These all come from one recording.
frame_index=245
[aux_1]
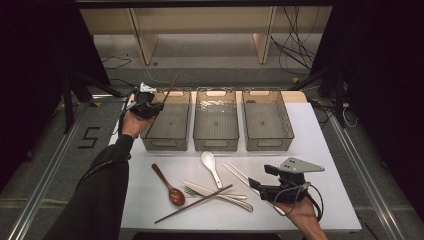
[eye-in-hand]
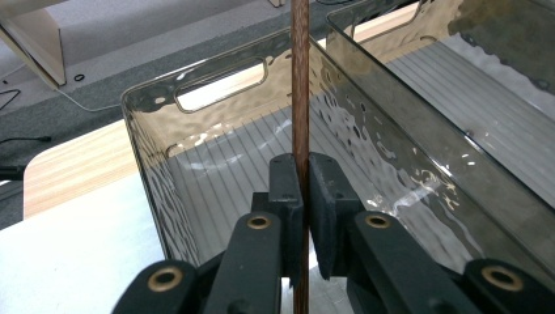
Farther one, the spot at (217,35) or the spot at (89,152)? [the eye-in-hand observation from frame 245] The spot at (217,35).
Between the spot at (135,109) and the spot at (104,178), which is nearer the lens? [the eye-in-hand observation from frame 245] The spot at (135,109).
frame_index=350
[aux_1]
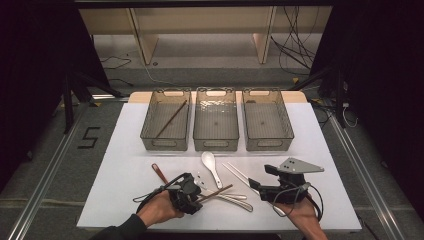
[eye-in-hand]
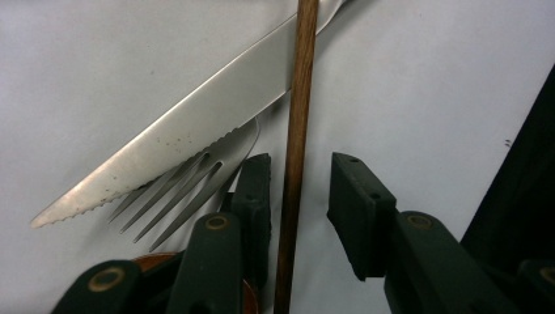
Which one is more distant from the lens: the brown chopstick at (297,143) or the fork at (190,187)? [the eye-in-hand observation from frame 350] The fork.
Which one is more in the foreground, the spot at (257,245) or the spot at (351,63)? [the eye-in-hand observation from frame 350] The spot at (257,245).
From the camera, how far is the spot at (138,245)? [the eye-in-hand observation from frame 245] 8.8 inches.
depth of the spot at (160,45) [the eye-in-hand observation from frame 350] 4.6 inches.
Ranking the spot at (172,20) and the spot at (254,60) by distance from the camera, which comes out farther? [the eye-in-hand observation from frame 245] The spot at (172,20).
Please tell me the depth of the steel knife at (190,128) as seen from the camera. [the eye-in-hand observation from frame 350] 3.8 inches.
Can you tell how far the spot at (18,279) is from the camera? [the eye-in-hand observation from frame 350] 4.3 inches.
